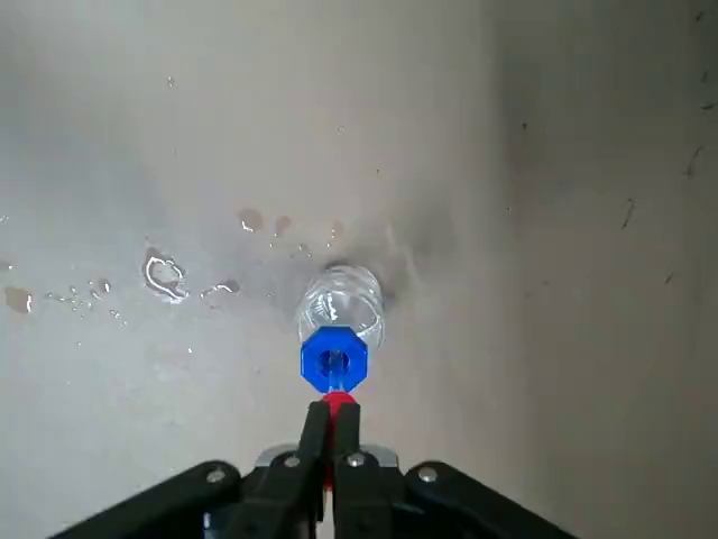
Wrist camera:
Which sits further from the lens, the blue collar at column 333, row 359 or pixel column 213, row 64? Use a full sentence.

Between pixel column 213, row 64 and the blue collar at column 333, row 359, the one lying at greater depth is pixel column 213, row 64.

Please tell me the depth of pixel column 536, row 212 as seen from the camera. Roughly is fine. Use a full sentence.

The camera sees pixel column 536, row 212 at a depth of 12 inches.

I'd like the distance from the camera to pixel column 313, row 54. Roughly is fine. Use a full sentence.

Relative to the camera, pixel column 313, row 54 sits at a depth of 11 inches.

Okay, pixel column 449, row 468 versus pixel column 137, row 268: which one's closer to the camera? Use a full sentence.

In the comparison between pixel column 449, row 468 and pixel column 137, row 268, the closer to the camera is pixel column 449, row 468.

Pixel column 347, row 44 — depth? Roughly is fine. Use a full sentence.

The distance between the lens and pixel column 347, row 44 is 11 inches.

